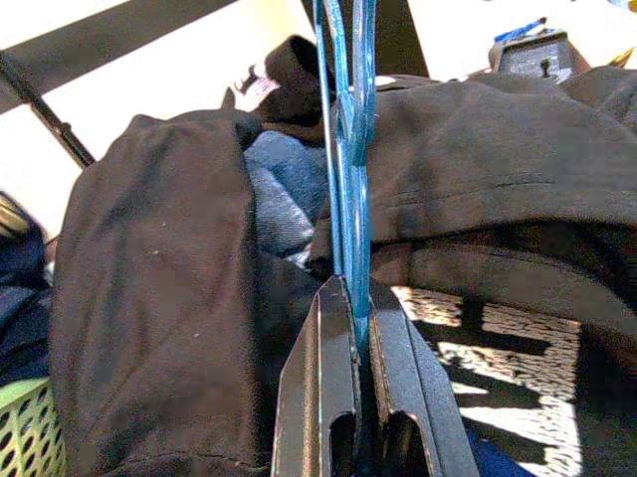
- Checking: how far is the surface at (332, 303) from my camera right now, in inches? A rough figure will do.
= 3
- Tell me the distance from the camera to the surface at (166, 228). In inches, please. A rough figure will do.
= 6
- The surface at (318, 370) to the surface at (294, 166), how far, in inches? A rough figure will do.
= 5
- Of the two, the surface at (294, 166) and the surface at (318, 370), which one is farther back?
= surface at (294, 166)
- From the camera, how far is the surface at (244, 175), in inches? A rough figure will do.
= 6
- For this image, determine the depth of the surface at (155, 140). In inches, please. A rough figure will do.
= 7
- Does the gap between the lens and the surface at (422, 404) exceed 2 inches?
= yep
